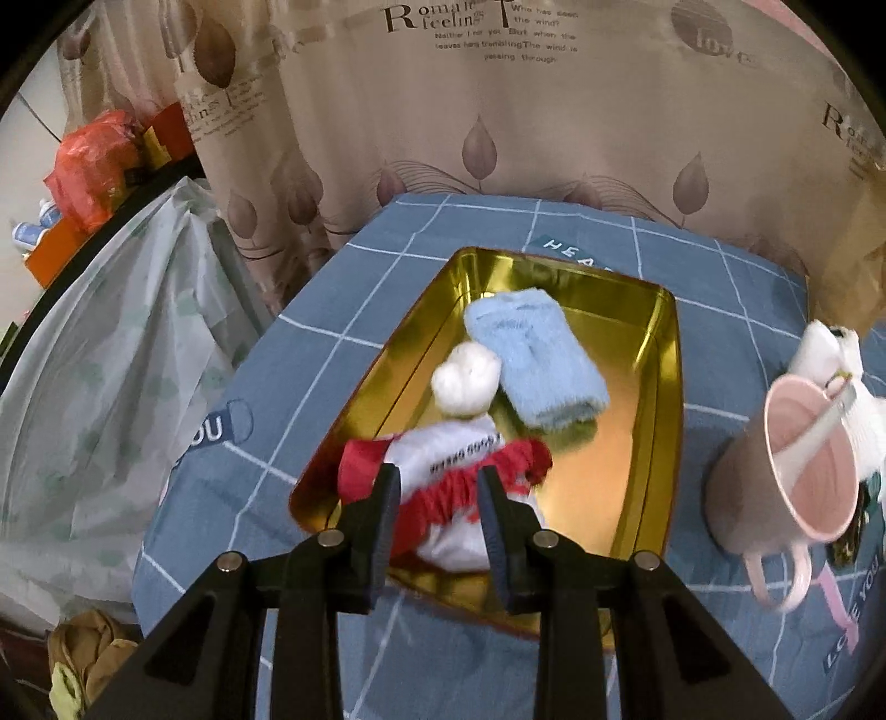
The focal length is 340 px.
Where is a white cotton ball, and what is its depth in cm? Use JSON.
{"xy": [465, 381], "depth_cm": 19.9}
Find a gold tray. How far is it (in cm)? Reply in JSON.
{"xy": [607, 490], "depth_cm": 17.8}
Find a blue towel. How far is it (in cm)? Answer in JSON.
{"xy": [552, 383], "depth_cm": 18.7}
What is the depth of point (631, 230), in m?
0.330
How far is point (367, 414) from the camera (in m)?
0.201
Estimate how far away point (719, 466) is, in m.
0.157
